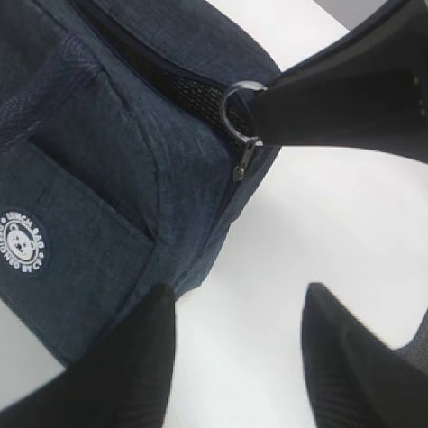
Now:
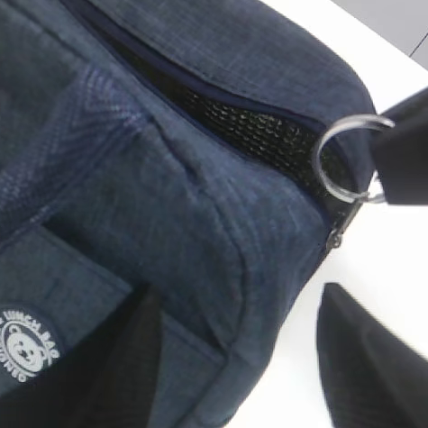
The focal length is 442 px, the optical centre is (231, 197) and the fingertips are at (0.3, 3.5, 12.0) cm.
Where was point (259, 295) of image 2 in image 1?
[167, 187]
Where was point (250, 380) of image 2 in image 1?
[171, 259]
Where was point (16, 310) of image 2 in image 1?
[16, 212]
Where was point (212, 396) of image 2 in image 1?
[145, 273]
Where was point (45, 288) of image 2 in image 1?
[37, 195]
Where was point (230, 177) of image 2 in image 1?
[153, 111]
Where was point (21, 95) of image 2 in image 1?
[27, 52]
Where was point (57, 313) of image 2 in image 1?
[44, 214]
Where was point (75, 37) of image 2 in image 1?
[63, 17]
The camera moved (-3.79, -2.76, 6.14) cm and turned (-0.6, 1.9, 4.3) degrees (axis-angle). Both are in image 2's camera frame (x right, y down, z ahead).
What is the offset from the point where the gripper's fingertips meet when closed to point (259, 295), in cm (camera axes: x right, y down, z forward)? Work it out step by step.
Match in image 1: (167, 187)
Lens distortion: small
Without the rotation = (167, 187) rotated by (0.6, -1.9, -4.3) degrees = (151, 188)
Disparity in x = 151 − 259 = -108 px
Pixels from centre = 151 − 231 = -80 px
Depth = (focal length × move right − pixels from centre × move ahead) ÷ disparity = (442 × (-3.79) − (-80) × 6.14) ÷ (-108) = (-1675.18 − (-491.2)) ÷ (-108) = -1183.98 ÷ (-108) = 11.0 cm
Right of the camera = (x − centre x) × depth ÷ focal length = (259 − 231) × 11.0 ÷ 442 = 0.7 cm
Down from the camera = (y − centre y) × depth ÷ focal length = (295 − 197) × 11.0 ÷ 442 = 2.4 cm
From the fingertips = (right, down, depth) − fingertips = (0.7, 2.4, 11.0) − (0.3, 3.5, 12.0) = (0.4, -1.1, -1.0) cm
If I closed now, would that point be between the fingertips? maybe
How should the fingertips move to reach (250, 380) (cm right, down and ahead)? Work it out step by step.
Match in image 1: (171, 259)
Lens distortion: small
Without the rotation = (171, 259) rotated by (0.6, -1.9, -4.3) degrees = (161, 259)
Disparity in y = 259 − 380 = -121 px
Pixels from centre = 259 − 197 = 62 px
Depth = (focal length × move down − pixels from centre × move ahead) ÷ disparity = (442 × (-2.76) − 62 × 6.14) ÷ (-121) = (-1219.92 − 380.68) ÷ (-121) = -1600.6 ÷ (-121) = 13.2 cm
Right of the camera = (x − centre x) × depth ÷ focal length = (250 − 231) × 13.2 ÷ 442 = 0.6 cm
Down from the camera = (y − centre y) × depth ÷ focal length = (380 − 197) × 13.2 ÷ 442 = 5.5 cm
From the fingertips = (right, down, depth) − fingertips = (0.6, 5.5, 13.2) − (0.3, 3.5, 12.0) = (0.3, 2.0, 1.2) cm
If I closed now, would that point be between the fingertips? no
